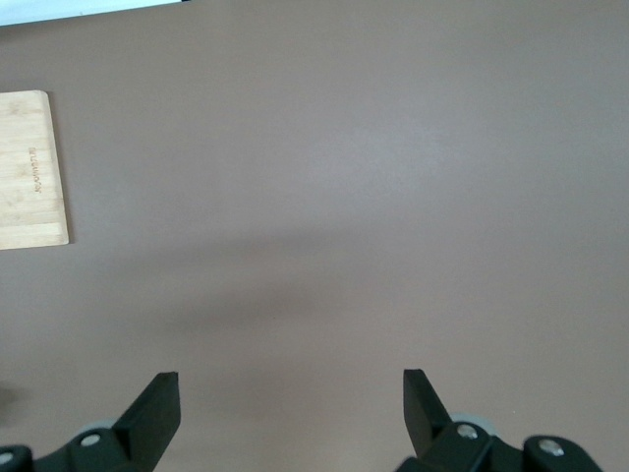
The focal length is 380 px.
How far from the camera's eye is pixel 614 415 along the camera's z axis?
0.614 meters

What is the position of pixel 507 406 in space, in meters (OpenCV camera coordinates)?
(0.313, 0.277, 0.618)

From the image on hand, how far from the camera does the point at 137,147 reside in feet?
1.938

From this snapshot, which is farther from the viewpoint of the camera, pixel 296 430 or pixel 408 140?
pixel 296 430

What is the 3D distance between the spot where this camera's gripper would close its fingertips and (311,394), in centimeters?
50.4

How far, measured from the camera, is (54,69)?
58.2 cm

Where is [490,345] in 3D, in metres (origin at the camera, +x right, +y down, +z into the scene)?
(0.280, 0.174, 0.609)

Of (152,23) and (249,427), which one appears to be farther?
(249,427)

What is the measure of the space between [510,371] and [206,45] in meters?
0.700

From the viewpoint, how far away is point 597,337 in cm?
60.2

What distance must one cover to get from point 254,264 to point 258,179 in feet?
0.437

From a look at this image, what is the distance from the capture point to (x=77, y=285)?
0.616 metres

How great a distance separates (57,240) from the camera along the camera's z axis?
597mm

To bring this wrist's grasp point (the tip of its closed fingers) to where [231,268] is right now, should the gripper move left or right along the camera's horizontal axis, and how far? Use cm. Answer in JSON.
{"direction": "left", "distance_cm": 12.6}

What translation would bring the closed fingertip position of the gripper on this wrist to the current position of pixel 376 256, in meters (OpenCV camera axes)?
(0.105, -0.031, 0.435)

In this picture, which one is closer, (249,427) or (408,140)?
(408,140)

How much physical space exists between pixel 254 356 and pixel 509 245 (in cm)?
44.4

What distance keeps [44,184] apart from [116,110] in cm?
16.1

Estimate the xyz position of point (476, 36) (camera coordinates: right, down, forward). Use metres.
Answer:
(0.236, -0.298, 0.560)

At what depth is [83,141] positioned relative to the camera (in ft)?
1.941

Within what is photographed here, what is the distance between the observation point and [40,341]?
2.063 feet

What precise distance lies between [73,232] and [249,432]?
437 mm

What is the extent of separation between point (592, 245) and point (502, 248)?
13.8 centimetres

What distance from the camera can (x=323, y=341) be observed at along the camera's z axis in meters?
0.616

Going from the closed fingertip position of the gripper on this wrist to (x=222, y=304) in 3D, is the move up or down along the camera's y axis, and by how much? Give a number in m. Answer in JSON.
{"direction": "down", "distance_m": 0.048}
